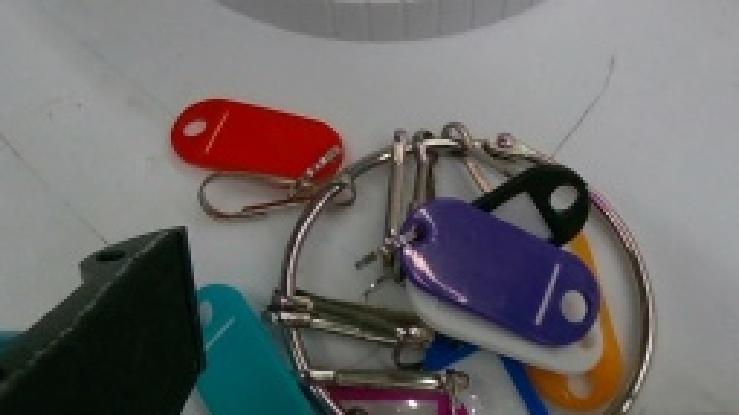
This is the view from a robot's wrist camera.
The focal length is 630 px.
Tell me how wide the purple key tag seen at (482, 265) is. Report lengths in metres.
0.021 metres.
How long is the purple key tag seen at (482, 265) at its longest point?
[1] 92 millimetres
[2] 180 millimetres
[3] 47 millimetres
3
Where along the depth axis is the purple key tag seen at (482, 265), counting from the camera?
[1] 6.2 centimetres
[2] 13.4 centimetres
2
